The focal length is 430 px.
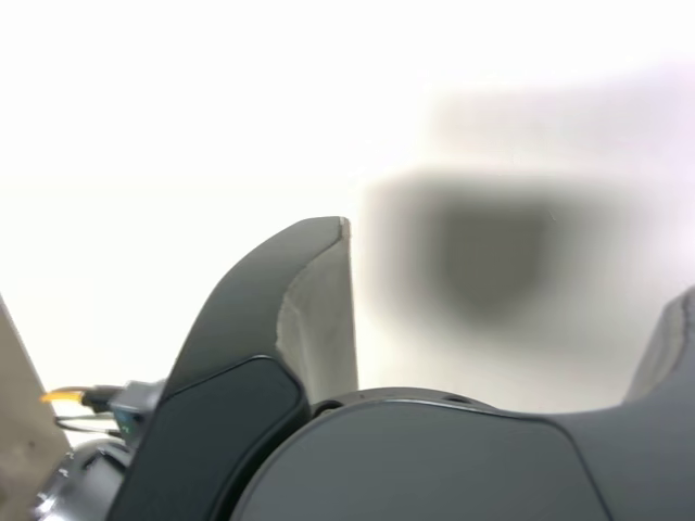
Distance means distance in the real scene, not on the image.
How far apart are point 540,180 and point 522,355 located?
0.120m

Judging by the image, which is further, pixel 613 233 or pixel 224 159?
pixel 224 159

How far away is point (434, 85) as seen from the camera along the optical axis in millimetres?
223

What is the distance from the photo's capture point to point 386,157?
0.803 ft

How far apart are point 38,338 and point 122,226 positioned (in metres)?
0.167

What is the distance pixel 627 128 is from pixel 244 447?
9.41 inches

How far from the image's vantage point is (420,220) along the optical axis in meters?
0.257

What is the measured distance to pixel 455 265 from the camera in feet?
0.871

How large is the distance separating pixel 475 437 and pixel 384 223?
0.697 feet

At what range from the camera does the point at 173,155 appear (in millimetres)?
273

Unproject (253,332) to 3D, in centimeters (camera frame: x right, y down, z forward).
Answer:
(-1.7, 1.3, 7.8)

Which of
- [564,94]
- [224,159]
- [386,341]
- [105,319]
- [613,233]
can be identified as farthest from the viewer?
[105,319]

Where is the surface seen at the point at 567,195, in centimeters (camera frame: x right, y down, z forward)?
(12.4, -3.6, 23.3)

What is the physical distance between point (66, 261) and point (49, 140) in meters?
0.095

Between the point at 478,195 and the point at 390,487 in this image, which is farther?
the point at 478,195

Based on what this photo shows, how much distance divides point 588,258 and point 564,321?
45 mm

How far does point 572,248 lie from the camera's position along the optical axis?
24.5 centimetres

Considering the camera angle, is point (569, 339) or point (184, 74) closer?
point (184, 74)

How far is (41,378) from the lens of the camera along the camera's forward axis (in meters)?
0.404

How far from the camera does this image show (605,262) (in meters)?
0.245

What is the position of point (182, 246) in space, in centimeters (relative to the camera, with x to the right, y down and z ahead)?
(-11.5, -1.0, 30.2)

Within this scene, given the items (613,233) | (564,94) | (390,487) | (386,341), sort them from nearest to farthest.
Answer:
(390,487)
(564,94)
(613,233)
(386,341)

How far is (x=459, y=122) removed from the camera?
0.747ft
